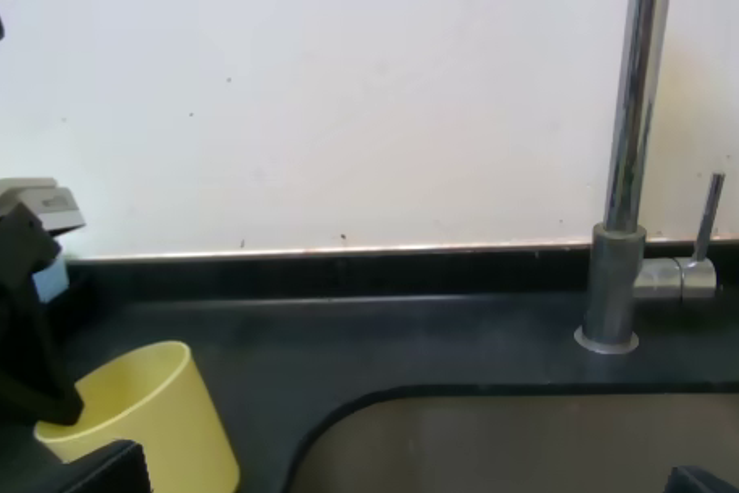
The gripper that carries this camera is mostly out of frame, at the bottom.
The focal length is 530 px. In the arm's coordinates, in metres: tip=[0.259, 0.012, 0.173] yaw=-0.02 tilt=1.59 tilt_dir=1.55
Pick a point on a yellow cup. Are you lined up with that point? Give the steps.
Yellow cup: at (154, 440)
Spot straight below the gripper: below the image
Error right in the image ~ -0.124 m
Error up in the image ~ 0.111 m
Image right, in the arm's axes = (cos(yaw), sin(yaw)) = (cos(-0.02), sin(-0.02)) = (1.000, -0.020)
Image up, in the arm's axes = (-sin(yaw), cos(yaw)) = (0.020, 1.000)
Move = error right * image right + error up * image up = -0.124 * (1.000, -0.020) + 0.111 * (0.020, 1.000) = (-0.122, 0.113) m
New position = tip + move = (0.259, 0.012) + (-0.122, 0.113) = (0.137, 0.125) m
Distance to move = sqrt((-0.122)**2 + 0.113**2) = 0.166 m
Lined up (within 0.02 m)? 0.166 >= 0.02, so no
